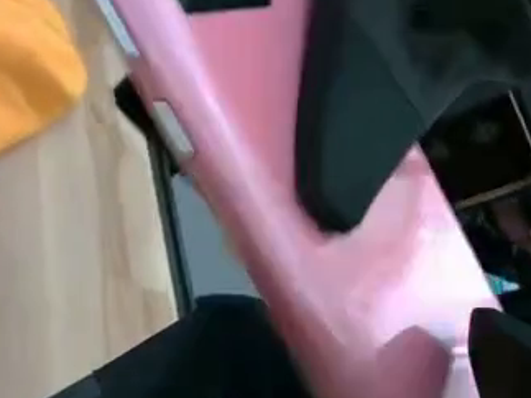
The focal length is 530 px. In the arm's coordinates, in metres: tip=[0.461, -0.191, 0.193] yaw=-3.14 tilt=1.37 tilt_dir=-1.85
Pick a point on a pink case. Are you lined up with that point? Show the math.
Pink case: at (331, 242)
Going straight down, the gripper lands at: (351, 333)
Gap right in the picture ≈ -0.020 m
Gap up in the picture ≈ 0.002 m
Picture right, in the arm's axes = (cos(yaw), sin(yaw)) = (cos(-3.14), sin(-3.14)) = (-1.000, -0.002)
Picture up, in the arm's axes = (-sin(yaw), cos(yaw)) = (0.002, -1.000)
Move = gap right × picture right + gap up × picture up = -0.020 × (-1.000, -0.002) + 0.002 × (0.002, -1.000) = (0.020, -0.002) m
Target = tip + move = (0.461, -0.191) + (0.020, -0.002) = (0.481, -0.193) m
Distance to move = √(0.020² + (-0.002)²) = 0.02010 m
Lined up (within 0.02 m)? 0.02010 ≥ 0.02, so no
